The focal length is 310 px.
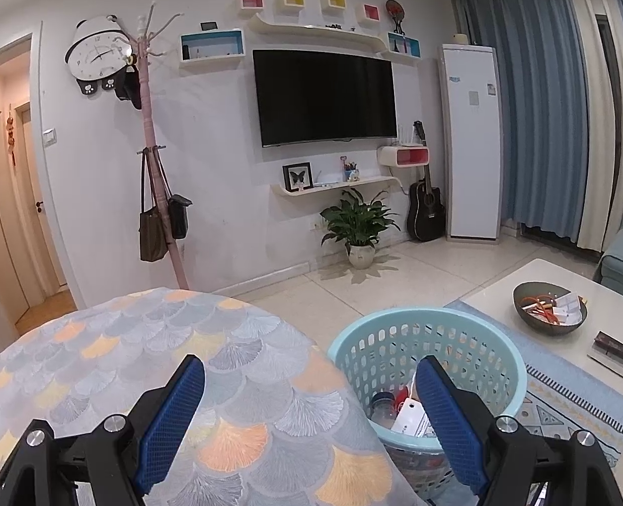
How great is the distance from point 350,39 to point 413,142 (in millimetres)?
986

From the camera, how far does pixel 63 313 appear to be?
1970mm

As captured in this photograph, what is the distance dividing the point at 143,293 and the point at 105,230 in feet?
4.57

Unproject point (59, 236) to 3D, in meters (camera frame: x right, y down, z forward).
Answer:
(-1.423, -0.136, 1.330)

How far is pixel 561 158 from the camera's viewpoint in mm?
1821

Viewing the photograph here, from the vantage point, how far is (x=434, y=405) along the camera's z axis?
0.09 meters

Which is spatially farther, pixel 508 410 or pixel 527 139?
pixel 527 139

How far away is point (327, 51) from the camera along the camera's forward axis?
5.870 feet

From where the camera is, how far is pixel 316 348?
285 mm

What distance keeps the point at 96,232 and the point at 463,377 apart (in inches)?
70.81

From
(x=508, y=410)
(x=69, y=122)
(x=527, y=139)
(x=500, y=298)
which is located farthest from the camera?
(x=527, y=139)

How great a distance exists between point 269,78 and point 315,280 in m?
1.33

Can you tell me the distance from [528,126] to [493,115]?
40.5cm

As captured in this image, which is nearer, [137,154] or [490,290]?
[490,290]

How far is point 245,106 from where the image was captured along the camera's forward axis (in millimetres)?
1671

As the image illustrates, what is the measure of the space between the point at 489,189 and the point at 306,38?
1.82m

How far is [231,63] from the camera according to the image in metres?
1.55

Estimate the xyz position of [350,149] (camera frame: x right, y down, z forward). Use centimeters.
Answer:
(27.2, -73.8, 210.1)

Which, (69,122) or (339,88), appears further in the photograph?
(339,88)

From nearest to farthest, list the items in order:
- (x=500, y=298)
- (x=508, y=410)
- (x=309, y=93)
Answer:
(x=508, y=410)
(x=500, y=298)
(x=309, y=93)

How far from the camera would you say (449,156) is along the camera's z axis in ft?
7.53

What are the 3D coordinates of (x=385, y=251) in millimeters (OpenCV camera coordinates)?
(582, -15, 2397)

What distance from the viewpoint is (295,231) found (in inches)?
80.77
